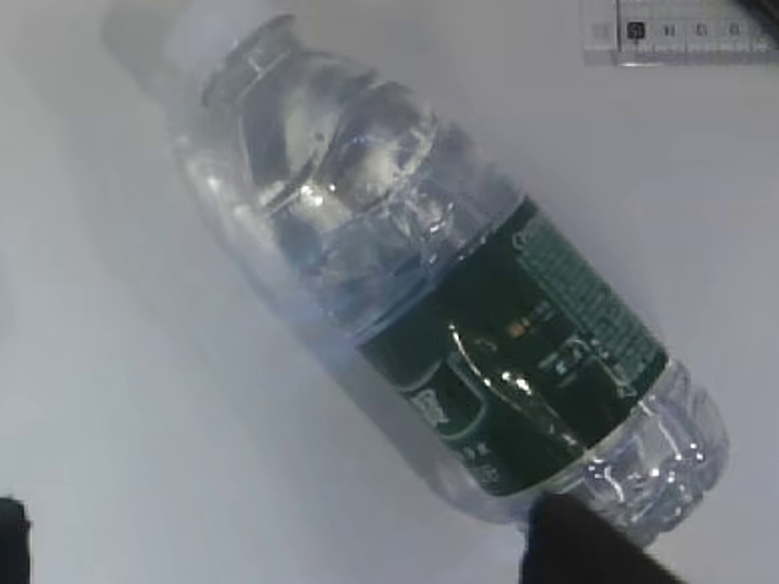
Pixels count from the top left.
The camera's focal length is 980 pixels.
If the image's left-right axis were reversed, which side of the ruler @ (647, 19) would the bottle @ (353, 201) be on: right or left? right
If the picture were reflected across its vertical centre line, is the bottle @ (353, 201) then to the left or right of the ruler @ (647, 19)? right
